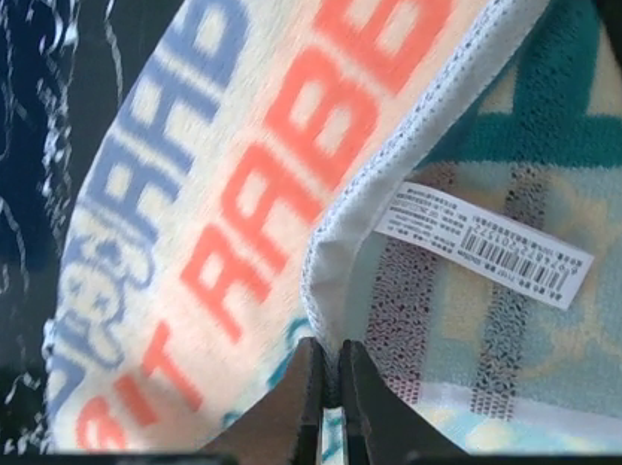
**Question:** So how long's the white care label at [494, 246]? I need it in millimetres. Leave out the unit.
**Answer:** 57

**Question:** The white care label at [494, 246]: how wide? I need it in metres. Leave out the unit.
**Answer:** 0.017

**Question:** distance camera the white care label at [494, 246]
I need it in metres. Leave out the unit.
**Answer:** 0.165

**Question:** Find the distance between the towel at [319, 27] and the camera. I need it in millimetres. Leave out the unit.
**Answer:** 193

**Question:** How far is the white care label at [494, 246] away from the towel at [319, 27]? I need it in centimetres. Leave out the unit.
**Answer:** 9.4

